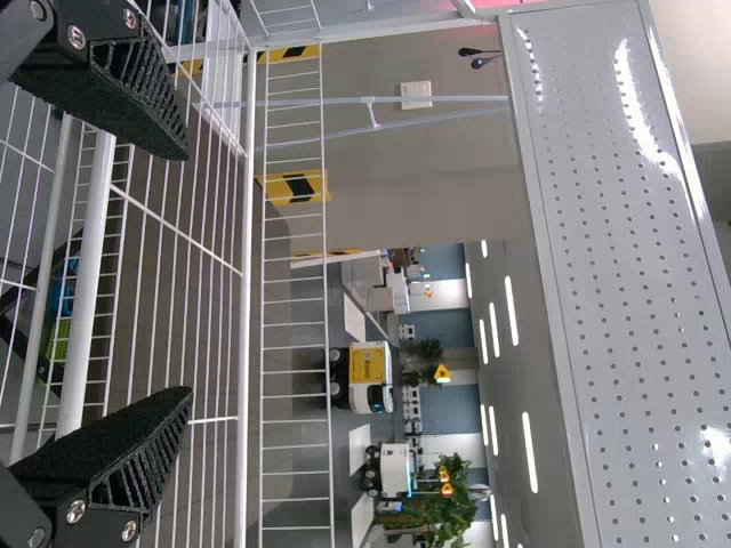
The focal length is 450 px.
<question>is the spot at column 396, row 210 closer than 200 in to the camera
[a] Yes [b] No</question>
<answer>[a] Yes</answer>
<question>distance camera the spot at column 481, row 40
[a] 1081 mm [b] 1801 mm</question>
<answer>[b] 1801 mm</answer>
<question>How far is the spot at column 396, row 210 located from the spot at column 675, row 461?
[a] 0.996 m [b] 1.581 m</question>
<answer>[b] 1.581 m</answer>
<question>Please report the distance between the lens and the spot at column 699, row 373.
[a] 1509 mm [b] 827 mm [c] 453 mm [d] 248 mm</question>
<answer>[c] 453 mm</answer>
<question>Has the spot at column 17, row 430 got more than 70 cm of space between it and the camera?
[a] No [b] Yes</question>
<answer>[a] No</answer>
